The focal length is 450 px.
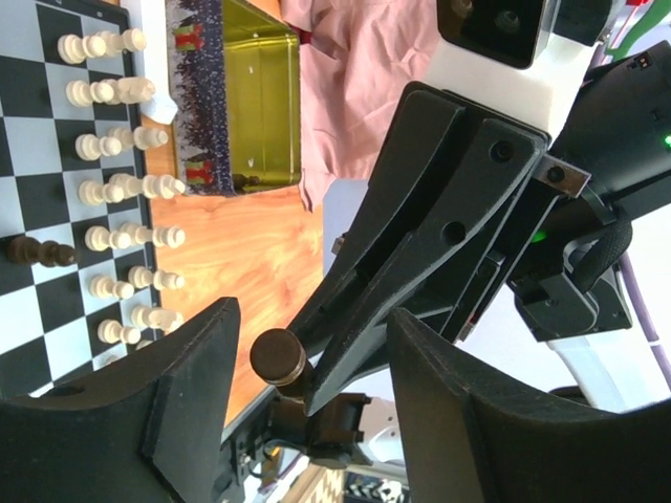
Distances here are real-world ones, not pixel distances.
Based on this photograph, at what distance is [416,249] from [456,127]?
50 mm

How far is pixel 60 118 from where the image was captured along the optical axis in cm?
26.5

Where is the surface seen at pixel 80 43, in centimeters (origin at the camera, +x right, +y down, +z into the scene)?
(-15.4, -12.6, 26.4)

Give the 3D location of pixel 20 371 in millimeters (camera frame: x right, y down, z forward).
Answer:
(-181, 69, 248)

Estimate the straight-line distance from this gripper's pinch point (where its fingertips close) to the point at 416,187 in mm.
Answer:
63

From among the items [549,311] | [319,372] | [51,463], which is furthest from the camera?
[549,311]

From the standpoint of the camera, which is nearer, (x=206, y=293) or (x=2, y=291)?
(x=2, y=291)

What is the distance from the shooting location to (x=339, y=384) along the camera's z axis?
0.161 meters

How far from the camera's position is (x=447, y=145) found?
0.571ft

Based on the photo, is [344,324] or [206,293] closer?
[344,324]

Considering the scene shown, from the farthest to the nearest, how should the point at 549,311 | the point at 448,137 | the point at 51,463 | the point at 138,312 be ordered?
the point at 138,312
the point at 549,311
the point at 448,137
the point at 51,463

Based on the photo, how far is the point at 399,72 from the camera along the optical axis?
0.619 meters

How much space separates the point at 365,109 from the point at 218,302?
550 millimetres

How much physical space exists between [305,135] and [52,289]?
0.407 metres

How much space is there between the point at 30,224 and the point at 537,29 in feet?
0.879

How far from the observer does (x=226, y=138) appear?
377 mm

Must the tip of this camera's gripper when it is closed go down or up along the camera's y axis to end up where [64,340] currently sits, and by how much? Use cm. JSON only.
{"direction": "down", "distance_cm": 3.6}

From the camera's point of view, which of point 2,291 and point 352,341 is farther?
point 2,291

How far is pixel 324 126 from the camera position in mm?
668

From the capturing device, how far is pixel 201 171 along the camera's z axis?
0.391m

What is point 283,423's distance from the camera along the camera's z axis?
23.20 inches

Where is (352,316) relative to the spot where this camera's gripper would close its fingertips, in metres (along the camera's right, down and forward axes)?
(0.014, 0.003, 0.007)

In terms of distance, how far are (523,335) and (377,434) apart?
1.321 ft

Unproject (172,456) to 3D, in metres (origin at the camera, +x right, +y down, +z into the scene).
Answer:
(-0.029, 0.036, 0.077)

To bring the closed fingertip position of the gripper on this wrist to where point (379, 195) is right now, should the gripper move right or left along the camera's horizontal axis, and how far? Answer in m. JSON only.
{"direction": "right", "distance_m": 0.025}

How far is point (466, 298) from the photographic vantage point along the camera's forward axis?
0.640 feet

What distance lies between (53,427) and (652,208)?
0.276 metres
